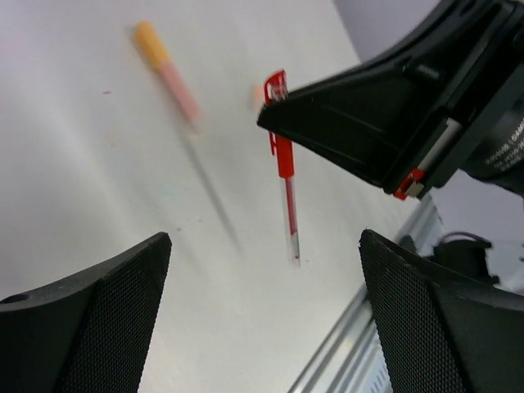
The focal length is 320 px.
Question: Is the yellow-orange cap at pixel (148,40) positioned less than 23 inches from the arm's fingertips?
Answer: yes

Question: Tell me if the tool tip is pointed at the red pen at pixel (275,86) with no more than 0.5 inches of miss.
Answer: no

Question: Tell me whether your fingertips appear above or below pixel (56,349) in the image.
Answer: above

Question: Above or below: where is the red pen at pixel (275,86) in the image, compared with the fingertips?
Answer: above

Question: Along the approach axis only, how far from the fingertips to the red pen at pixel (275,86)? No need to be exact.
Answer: 3 inches

